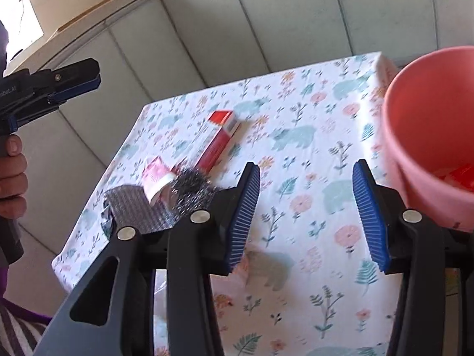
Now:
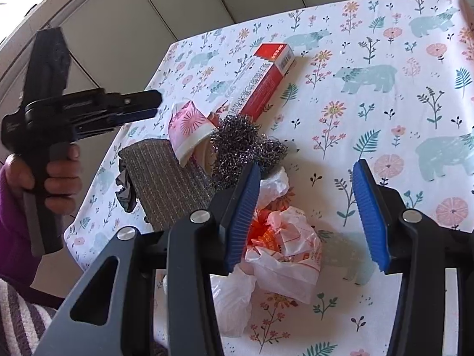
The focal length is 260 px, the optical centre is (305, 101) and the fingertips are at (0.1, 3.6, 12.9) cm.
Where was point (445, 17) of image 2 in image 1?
[363, 79]
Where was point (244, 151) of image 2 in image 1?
[196, 193]
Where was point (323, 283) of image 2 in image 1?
[250, 288]
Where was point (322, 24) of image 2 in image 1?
[264, 92]
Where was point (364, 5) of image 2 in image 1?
[298, 74]
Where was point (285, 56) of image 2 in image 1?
[232, 121]
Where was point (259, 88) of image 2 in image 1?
[210, 147]
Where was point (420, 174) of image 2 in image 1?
[324, 209]
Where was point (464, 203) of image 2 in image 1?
[358, 229]
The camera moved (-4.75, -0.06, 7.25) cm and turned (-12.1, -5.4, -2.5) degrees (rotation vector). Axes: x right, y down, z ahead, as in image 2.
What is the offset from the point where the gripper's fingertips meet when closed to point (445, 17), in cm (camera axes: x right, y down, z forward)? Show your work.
Match in image 1: (363, 79)
Lens distortion: too large to triangulate
Estimated depth ≈ 26.4 cm
Right of the camera ≈ 16.6 cm
Down from the camera ≈ -9.9 cm
From the fingertips = (right, down, depth) − fingertips = (16.6, -9.9, 26.4) − (0.1, 3.6, 12.9) = (16.5, -13.5, 13.5) cm
Between the fingers? no
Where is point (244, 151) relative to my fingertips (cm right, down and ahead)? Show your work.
Match in image 1: (196, 193)
Lens distortion: too large to triangulate
Estimated depth ≈ 20.0 cm
Right of the camera ≈ -4.8 cm
Down from the camera ≈ 4.0 cm
From the fingertips = (right, down, depth) − fingertips = (-4.8, 4.0, 20.0) − (0.1, 3.6, 12.9) = (-4.9, 0.4, 7.1) cm
Between the fingers? no
